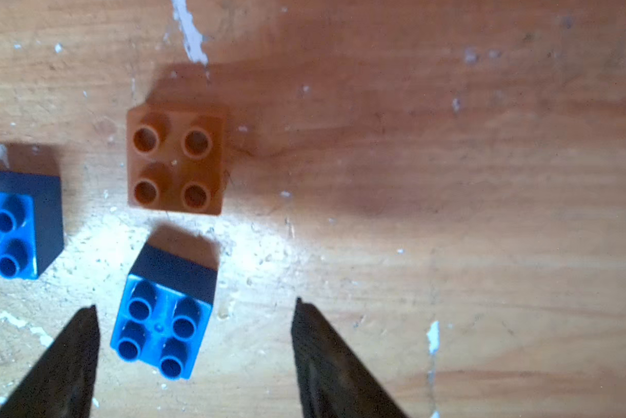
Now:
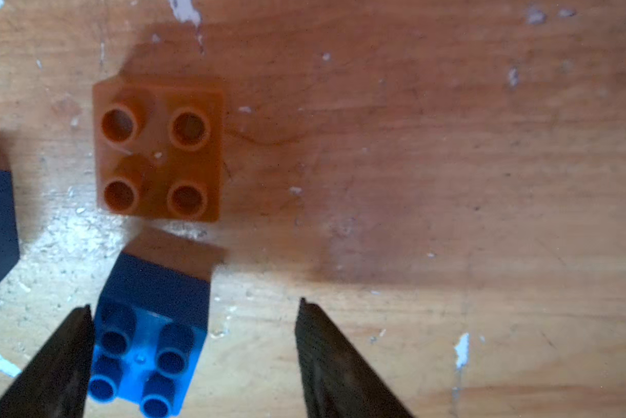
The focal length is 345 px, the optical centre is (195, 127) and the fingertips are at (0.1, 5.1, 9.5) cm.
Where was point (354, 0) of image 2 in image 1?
[325, 45]
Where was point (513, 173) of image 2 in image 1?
[464, 182]
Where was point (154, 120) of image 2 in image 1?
[171, 136]
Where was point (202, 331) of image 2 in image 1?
[209, 306]
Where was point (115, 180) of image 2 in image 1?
[142, 181]
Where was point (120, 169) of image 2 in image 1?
[145, 173]
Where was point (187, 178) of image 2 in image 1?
[196, 180]
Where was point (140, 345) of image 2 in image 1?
[159, 315]
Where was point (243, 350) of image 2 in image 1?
[245, 331]
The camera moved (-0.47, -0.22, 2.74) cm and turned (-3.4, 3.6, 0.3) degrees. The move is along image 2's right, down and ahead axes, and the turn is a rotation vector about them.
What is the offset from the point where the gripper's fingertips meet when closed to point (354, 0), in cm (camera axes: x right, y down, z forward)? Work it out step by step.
Same point in image 1: (325, 45)
Lens distortion: small
Without the rotation = (325, 45) rotated by (3.4, -3.6, -0.3) degrees = (302, 24)
Disparity in x = 302 - 354 = -52 px
Pixels from centre = 302 - 195 = 107 px
Depth = (focal length * move right - pixels from centre * move ahead) / disparity = (345 * (-0.47) - 107 * 2.74) / (-52) = (-162.15 - 293.18) / (-52) = -455.33 / (-52) = 8.8 cm
Right of the camera ≈ 4.0 cm
Down from the camera ≈ -3.0 cm
Offset = (right, down, depth) - fingertips = (4.0, -3.0, 8.8) - (0.1, 5.1, 9.5) = (3.9, -8.1, -0.7) cm
Between the fingers? no
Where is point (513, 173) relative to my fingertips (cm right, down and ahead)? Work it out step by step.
Same point in image 1: (464, 182)
Lens distortion: small
Without the rotation = (464, 182) rotated by (3.4, -3.6, -0.3) degrees = (429, 158)
Disparity in x = 429 - 513 = -84 px
Pixels from centre = 429 - 195 = 234 px
Depth = (focal length * move right - pixels from centre * move ahead) / disparity = (345 * (-0.47) - 234 * 2.74) / (-84) = (-162.15 - 641.16) / (-84) = -803.31 / (-84) = 9.6 cm
Right of the camera = (x - centre x) * depth / focal length = (513 - 195) * 9.6 / 345 = 8.8 cm
Down from the camera = (y - centre y) * depth / focal length = (173 - 127) * 9.6 / 345 = 1.3 cm
Offset = (right, down, depth) - fingertips = (8.8, 1.3, 9.6) - (0.1, 5.1, 9.5) = (8.7, -3.8, 0.1) cm
Between the fingers? no
